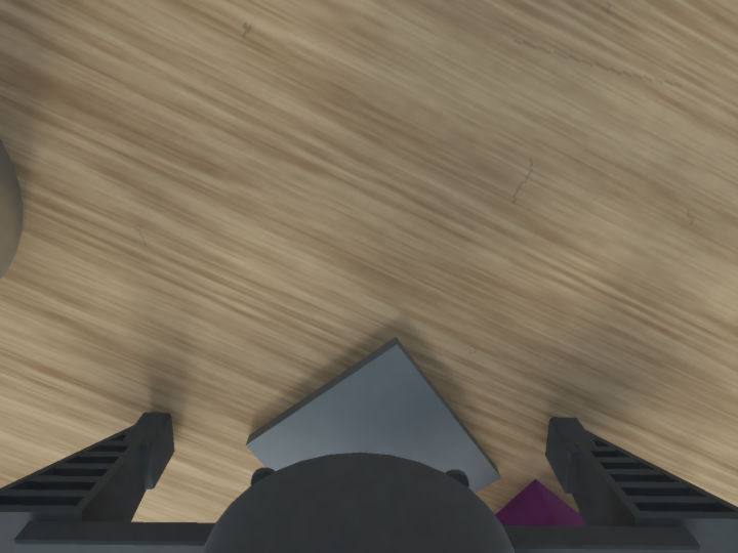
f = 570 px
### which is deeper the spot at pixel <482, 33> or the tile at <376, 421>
I think the tile at <376, 421>.

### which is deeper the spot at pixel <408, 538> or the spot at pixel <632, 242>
I think the spot at pixel <632, 242>.

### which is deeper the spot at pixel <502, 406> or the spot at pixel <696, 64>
I think the spot at pixel <502, 406>.

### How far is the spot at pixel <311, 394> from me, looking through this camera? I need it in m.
I'd say 0.156 m.

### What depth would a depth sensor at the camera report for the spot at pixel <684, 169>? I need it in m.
0.140 m or so.

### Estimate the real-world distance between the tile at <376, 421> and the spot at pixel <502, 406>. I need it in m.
They're about 0.036 m apart.

